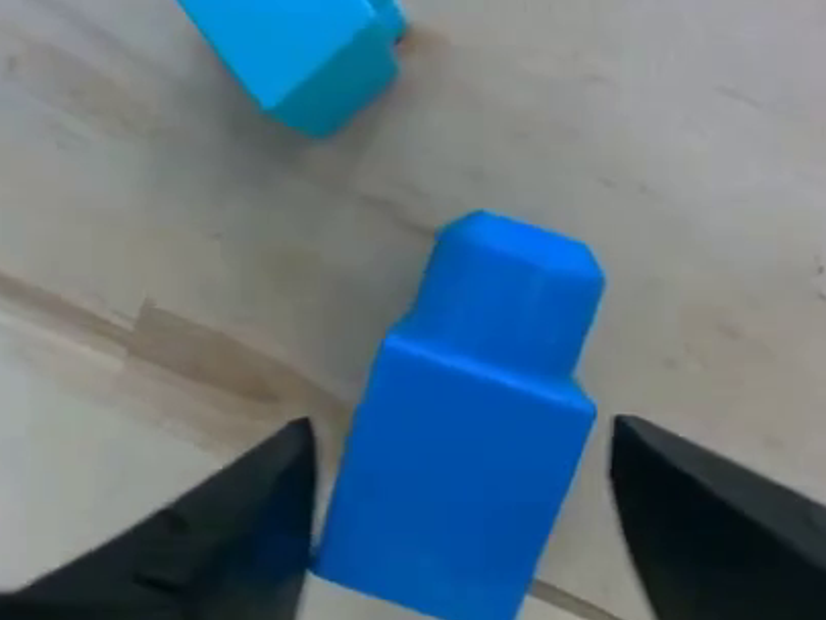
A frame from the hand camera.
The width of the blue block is 3.0 centimetres.
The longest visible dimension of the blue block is 5.7 centimetres.
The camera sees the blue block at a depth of 8.8 centimetres.
